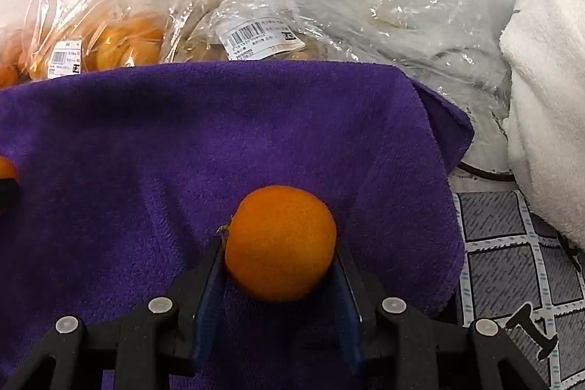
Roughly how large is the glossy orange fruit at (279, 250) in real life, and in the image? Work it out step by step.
Actual size ≈ 3.9 cm
Edges: (272, 301), (288, 186)
Size in the image = √((288 − 272)² + (301 − 186)²) = 116 px
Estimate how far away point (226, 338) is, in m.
0.109
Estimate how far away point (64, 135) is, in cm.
18.6
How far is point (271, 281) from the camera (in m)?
0.092
